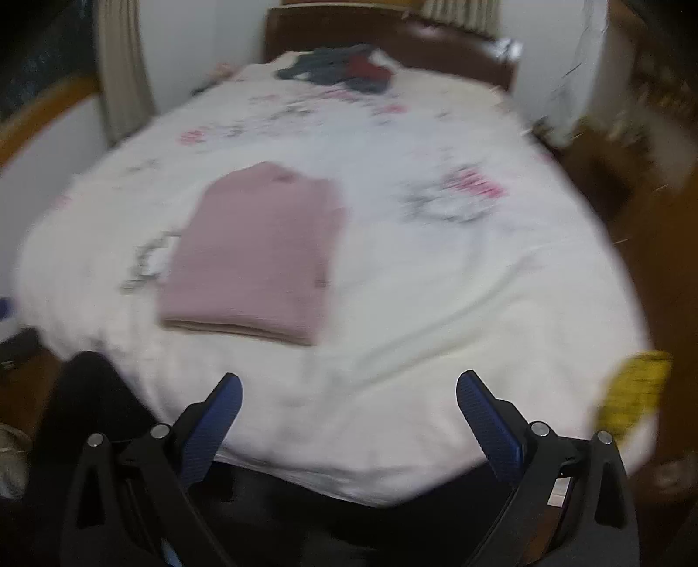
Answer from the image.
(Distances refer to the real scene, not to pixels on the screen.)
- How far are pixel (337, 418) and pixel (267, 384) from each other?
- 0.082 m
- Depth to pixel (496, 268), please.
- 0.363 m
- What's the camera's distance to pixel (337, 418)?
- 0.249 m
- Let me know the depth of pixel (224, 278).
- 0.285 m
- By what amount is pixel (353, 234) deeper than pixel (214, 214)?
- 0.073 m
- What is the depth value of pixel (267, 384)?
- 0.263 m
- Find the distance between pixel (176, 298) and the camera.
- 0.274 m
